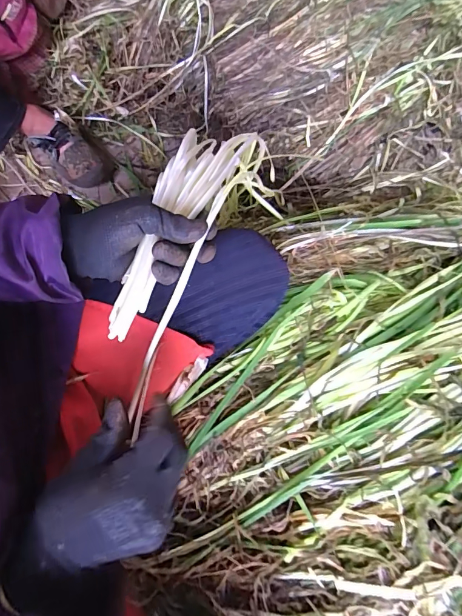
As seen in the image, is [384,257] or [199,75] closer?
[384,257]

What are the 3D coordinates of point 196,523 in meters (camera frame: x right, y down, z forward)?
(-0.044, 0.220, 0.445)

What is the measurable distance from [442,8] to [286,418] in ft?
2.721

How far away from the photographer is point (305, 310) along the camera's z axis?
0.504 meters

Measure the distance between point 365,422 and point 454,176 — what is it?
605mm

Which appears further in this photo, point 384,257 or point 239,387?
point 384,257

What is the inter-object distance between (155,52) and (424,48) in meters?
0.510

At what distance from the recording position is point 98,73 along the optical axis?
76.2cm

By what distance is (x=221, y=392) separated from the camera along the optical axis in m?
0.482

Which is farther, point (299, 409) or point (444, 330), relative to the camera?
point (444, 330)

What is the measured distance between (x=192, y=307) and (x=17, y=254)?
0.625 ft

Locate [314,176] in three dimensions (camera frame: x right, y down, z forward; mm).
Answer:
(149, -256, 741)

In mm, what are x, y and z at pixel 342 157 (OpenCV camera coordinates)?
(196, -284, 729)

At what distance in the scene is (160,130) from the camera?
80.8 cm

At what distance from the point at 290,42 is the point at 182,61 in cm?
20.8

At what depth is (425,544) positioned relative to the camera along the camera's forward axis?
1.403 feet

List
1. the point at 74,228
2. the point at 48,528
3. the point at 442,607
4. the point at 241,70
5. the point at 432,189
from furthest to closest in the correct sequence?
the point at 432,189, the point at 241,70, the point at 442,607, the point at 74,228, the point at 48,528

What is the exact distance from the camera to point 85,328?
400 millimetres

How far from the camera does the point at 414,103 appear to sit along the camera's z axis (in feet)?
2.466

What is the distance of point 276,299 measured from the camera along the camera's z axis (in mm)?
458

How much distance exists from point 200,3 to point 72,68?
1.023 feet

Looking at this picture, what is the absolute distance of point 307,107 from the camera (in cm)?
68.1

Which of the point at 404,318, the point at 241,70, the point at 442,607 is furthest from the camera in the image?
the point at 241,70
